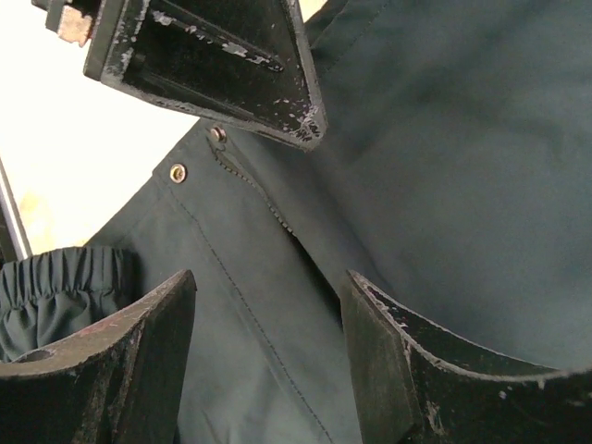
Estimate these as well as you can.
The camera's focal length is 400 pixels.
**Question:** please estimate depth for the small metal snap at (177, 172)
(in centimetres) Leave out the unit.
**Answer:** 22.7

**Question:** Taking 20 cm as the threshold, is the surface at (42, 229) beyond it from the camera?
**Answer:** yes

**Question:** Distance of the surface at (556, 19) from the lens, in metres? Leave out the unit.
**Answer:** 0.164

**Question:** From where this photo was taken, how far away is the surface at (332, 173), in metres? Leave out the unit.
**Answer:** 0.197

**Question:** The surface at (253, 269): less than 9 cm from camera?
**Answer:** no

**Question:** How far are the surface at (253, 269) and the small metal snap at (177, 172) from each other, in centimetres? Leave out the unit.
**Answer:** 7.4

